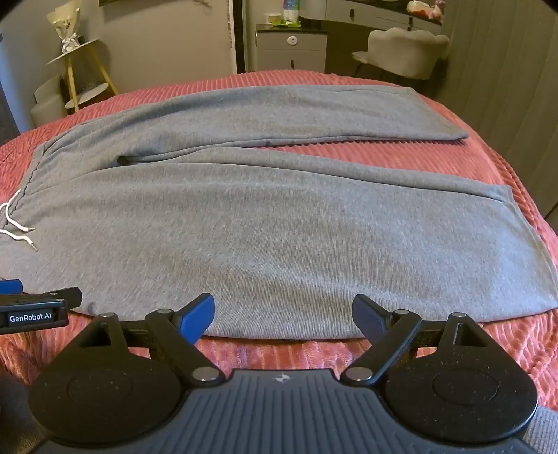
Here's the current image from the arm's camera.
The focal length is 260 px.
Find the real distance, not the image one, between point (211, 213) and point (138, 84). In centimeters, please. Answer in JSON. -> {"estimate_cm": 222.0}
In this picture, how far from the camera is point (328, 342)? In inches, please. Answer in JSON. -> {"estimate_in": 10.5}
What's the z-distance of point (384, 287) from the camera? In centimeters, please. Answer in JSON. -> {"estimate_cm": 28.9}
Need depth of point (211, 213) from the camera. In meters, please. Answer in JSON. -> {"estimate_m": 0.344}
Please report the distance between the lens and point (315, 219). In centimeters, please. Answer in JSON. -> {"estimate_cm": 34.0}
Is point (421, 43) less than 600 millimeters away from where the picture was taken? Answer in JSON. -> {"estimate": false}
